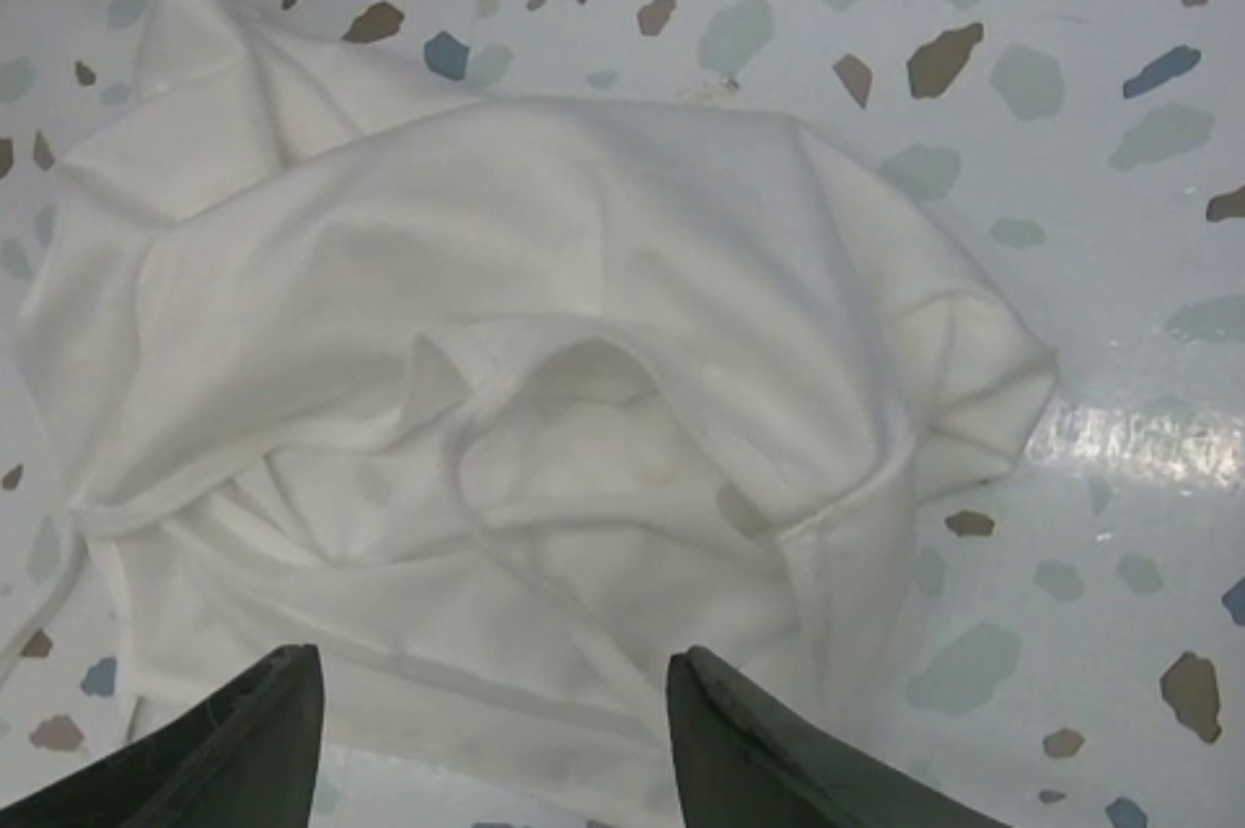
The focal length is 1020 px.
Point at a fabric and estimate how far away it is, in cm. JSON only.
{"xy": [511, 402], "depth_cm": 22.6}
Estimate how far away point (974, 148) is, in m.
0.238
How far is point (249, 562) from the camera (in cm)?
29.9
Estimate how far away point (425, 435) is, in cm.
28.2
